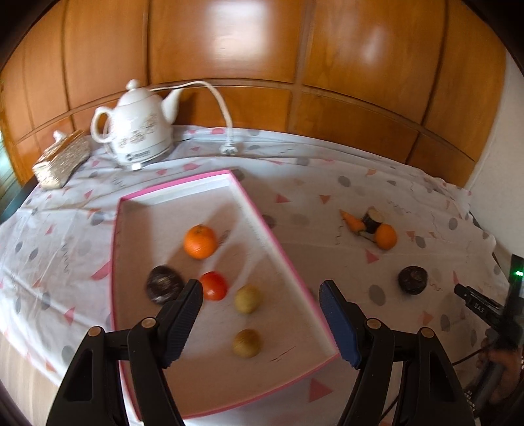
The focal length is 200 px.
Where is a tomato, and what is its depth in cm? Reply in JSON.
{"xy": [213, 283], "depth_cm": 18.7}
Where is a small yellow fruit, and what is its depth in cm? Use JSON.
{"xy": [248, 298], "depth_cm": 18.2}
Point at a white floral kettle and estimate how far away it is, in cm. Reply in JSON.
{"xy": [139, 136], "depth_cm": 32.6}
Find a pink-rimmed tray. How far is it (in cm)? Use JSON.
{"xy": [210, 380], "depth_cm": 14.0}
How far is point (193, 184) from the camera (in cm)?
30.5
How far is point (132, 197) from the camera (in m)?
0.267
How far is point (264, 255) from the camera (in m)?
0.242
